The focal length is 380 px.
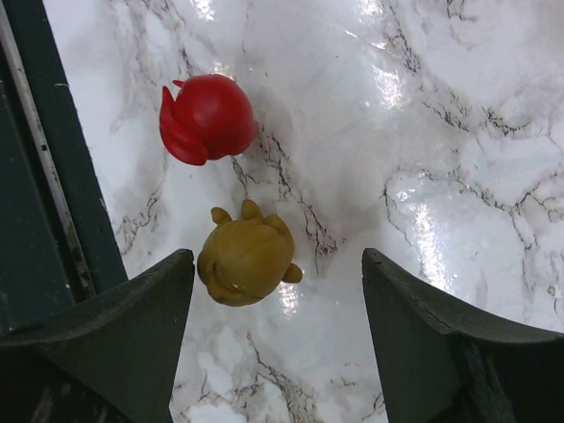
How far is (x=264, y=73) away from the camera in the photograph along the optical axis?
0.598 feet

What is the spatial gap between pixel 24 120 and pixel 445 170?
22.5 cm

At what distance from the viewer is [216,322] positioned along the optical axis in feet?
0.689

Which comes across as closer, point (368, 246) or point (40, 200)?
point (368, 246)

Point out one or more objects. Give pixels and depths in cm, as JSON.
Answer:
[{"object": "red round toy", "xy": [208, 118], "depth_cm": 14.2}]

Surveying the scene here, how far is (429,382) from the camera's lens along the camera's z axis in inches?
2.96

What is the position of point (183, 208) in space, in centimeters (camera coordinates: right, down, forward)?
(-5.2, -0.2, 20.2)

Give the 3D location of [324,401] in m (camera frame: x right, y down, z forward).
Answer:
(0.023, 0.105, 0.207)

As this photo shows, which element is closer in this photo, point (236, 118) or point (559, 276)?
point (236, 118)

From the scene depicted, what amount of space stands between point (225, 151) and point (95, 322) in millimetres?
89

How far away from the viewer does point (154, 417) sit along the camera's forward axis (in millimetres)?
106

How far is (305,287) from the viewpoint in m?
0.197

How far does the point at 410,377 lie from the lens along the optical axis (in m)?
0.087

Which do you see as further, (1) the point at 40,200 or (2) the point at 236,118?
(1) the point at 40,200

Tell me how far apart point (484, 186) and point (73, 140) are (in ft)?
0.702

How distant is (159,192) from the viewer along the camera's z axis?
202 millimetres

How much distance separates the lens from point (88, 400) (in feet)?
0.242

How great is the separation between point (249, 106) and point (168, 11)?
7.6 centimetres
